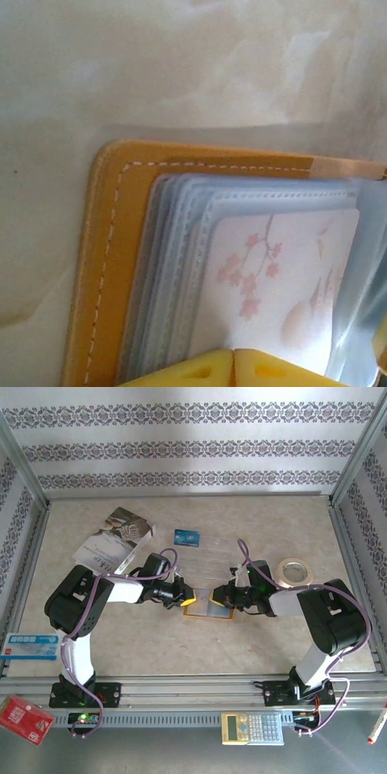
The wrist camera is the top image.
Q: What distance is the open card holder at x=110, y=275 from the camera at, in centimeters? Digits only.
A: 7.2
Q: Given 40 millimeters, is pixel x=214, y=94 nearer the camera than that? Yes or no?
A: No
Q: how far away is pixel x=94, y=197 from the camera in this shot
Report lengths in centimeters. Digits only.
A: 6.7
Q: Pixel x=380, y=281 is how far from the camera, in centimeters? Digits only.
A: 13.0
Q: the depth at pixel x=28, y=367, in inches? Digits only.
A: 2.7
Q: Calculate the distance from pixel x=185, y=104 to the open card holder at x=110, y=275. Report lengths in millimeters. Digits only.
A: 32
